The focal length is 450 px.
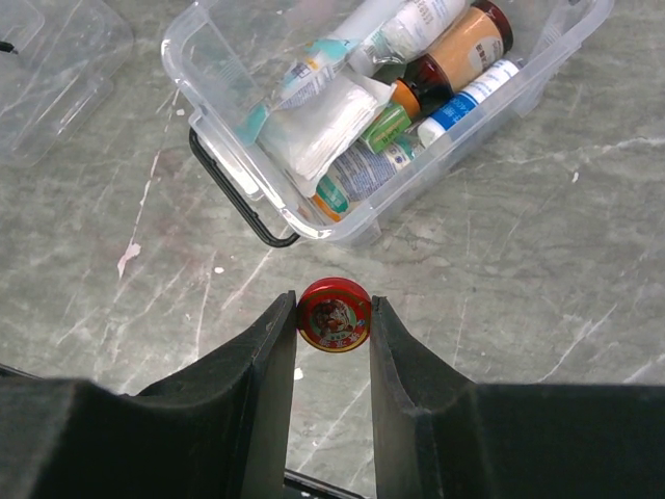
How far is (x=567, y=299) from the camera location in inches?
12.97

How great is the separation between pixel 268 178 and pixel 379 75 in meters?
0.174

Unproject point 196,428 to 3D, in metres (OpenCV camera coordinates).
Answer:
(-0.015, 0.020, 0.050)

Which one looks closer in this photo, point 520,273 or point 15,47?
point 520,273

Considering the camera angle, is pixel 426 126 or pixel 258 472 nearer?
pixel 258 472

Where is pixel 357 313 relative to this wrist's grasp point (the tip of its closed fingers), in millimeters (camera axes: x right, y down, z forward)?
(8, 3, 1)

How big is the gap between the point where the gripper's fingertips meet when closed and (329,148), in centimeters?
18.6

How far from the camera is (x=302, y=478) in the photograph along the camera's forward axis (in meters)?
0.352

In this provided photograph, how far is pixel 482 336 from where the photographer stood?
33.8 cm

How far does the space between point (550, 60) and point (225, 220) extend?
264 millimetres

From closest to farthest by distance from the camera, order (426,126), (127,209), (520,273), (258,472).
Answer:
1. (258,472)
2. (426,126)
3. (520,273)
4. (127,209)

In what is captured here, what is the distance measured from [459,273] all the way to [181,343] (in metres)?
0.234

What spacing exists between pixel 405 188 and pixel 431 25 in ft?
0.449

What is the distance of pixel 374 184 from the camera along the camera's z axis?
1.057 ft

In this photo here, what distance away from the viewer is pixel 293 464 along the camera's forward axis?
354mm

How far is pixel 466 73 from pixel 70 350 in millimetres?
394

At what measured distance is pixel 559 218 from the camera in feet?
1.100

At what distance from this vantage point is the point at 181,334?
379mm

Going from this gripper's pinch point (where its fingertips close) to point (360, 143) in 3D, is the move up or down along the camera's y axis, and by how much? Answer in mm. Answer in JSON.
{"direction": "up", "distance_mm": 94}

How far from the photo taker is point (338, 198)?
1.055 feet

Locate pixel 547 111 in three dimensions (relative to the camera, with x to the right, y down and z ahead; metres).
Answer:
(0.168, -0.108, 0.343)

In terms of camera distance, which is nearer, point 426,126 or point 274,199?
point 274,199

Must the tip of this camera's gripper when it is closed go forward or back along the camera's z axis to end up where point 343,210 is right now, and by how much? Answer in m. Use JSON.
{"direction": "forward", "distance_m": 0.177}

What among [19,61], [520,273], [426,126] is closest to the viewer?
[426,126]

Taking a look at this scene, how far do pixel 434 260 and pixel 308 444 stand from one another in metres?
0.175

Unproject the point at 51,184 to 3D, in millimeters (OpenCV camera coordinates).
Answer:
(-252, -58, 412)

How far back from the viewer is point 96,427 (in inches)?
1.45
